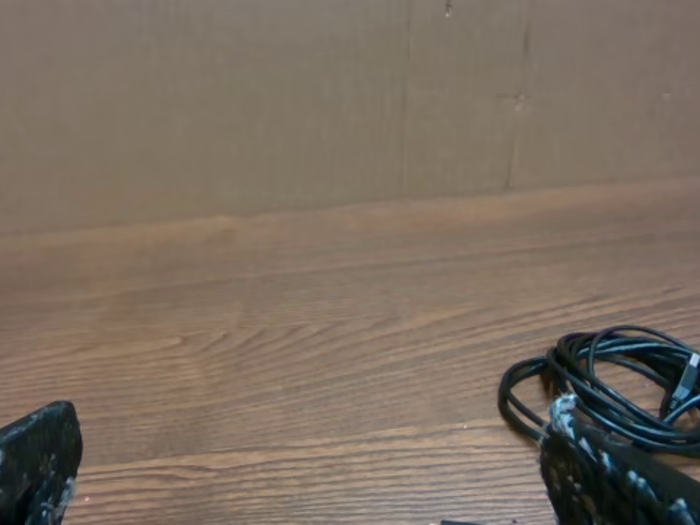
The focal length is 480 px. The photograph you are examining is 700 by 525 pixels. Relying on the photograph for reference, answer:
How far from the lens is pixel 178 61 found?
1.706ft

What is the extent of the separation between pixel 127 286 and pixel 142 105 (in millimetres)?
219

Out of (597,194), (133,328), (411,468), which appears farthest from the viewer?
(597,194)

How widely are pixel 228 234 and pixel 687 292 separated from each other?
465 mm

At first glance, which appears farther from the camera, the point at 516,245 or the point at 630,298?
the point at 516,245

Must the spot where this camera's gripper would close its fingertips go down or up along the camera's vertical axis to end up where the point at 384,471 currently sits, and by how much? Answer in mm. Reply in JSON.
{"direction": "down", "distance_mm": 89}

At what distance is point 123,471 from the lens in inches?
10.93

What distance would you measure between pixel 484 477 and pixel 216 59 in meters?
0.489

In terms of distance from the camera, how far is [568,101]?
2.019ft

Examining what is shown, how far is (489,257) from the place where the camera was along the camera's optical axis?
497 millimetres

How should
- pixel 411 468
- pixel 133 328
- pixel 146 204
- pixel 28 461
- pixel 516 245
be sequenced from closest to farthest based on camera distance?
1. pixel 28 461
2. pixel 411 468
3. pixel 133 328
4. pixel 516 245
5. pixel 146 204

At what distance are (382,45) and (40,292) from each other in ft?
1.502

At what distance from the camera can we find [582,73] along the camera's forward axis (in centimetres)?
60.2

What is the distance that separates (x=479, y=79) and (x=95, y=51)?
444 millimetres

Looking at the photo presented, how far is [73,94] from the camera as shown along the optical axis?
0.516 m

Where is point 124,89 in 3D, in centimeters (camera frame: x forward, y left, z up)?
(52.3, 25.8, 19.8)

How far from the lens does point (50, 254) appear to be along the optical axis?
1.737ft

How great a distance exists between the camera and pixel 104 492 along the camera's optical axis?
10.47 inches

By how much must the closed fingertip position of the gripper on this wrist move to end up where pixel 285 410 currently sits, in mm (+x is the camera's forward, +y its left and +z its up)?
(225, 37, -67)

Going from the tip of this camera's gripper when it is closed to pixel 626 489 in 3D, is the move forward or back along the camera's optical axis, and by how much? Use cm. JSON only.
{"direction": "back", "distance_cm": 2.1}

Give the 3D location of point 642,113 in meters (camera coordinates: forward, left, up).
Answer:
(0.639, -0.379, 0.195)

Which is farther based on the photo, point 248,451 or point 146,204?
point 146,204

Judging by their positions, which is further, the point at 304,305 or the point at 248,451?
the point at 304,305

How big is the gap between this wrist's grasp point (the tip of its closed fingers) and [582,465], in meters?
0.049

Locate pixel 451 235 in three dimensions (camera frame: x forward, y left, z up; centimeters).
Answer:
(54.3, -11.3, 3.0)

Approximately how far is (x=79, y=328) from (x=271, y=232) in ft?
0.776

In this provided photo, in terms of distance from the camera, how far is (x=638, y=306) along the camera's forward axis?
1.366ft
